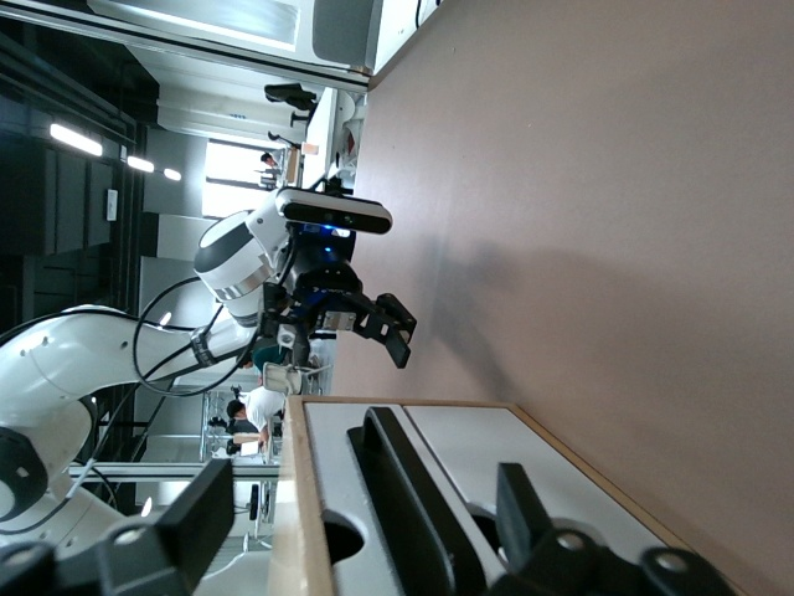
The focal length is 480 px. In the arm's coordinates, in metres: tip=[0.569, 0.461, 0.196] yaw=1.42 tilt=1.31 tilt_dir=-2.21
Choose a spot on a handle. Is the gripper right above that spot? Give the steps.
Handle: at (403, 510)
Spot straight below the gripper: (775, 467)
Gap right in the picture: about -0.063 m
Gap up in the picture: about -0.016 m
Picture right, in the arm's axes = (cos(yaw), sin(yaw)) = (cos(1.42), sin(1.42)) = (0.150, 0.989)
Picture up, in the arm's axes = (-sin(yaw), cos(yaw)) = (-0.989, 0.150)
Move = gap right * picture right + gap up * picture up = -0.063 * (0.150, 0.989) + (-0.016) * (-0.989, 0.150) = (0.006, -0.065) m
Goal = tip + move = (0.569, 0.461) + (0.006, -0.065) = (0.575, 0.396) m
Length of the move = sqrt(0.006^2 + (-0.065)^2) = 0.065 m
Lined up (within 0.02 m)? 0.065 >= 0.02, so no
